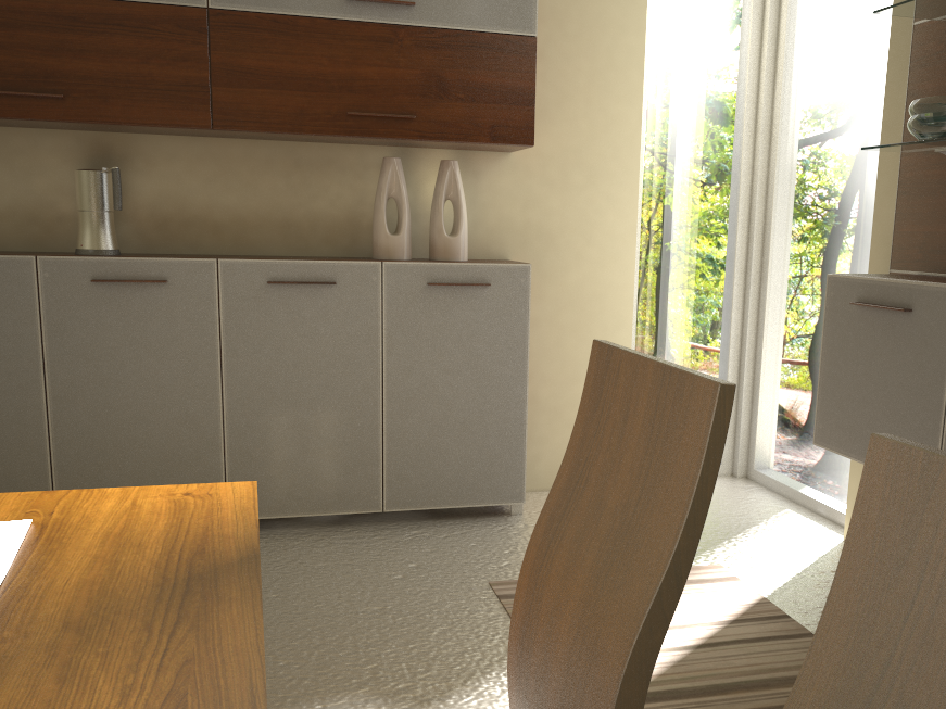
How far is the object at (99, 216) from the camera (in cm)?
341.9
